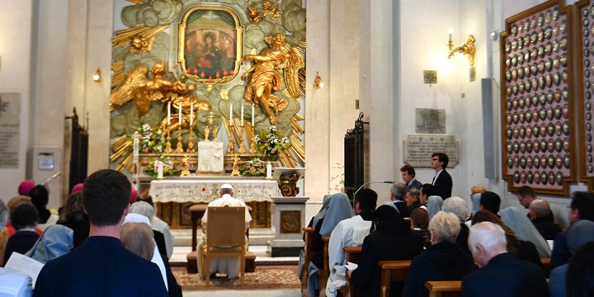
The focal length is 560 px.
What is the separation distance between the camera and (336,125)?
16031mm

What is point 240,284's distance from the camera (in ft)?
28.8

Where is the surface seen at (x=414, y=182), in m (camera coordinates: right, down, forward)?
(1.90, 0.55, 9.02)

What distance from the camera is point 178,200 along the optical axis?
13.1m

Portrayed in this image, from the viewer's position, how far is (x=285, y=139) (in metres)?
15.9

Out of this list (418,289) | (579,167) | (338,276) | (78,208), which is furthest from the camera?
(579,167)

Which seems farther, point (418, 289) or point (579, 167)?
point (579, 167)

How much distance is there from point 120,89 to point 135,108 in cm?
67

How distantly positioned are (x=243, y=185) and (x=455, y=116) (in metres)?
5.26

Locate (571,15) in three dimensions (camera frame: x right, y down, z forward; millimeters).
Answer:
(3901, -1895, 7930)

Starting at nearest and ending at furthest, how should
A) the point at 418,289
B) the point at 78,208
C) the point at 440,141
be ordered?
the point at 418,289 < the point at 78,208 < the point at 440,141

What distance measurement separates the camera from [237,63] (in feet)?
53.7

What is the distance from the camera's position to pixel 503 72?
961 centimetres

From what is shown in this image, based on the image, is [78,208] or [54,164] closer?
[78,208]

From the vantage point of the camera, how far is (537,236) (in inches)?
198

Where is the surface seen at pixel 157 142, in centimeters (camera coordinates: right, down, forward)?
(-379, -17, 1521)

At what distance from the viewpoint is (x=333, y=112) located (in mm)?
16047

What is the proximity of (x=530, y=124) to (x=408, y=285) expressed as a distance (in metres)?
5.88

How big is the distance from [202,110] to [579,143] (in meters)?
10.7

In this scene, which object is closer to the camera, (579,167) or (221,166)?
(579,167)

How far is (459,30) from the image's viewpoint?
11.3m

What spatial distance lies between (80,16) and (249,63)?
4.80 m

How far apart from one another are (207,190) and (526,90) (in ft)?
24.7
